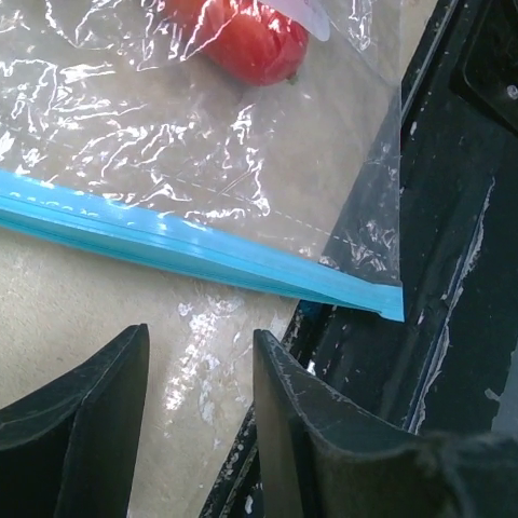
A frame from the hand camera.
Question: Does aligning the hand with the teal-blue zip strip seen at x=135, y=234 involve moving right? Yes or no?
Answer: no

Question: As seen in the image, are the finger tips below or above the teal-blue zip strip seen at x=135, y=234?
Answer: below

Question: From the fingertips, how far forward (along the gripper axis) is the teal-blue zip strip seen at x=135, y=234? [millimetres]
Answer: 34

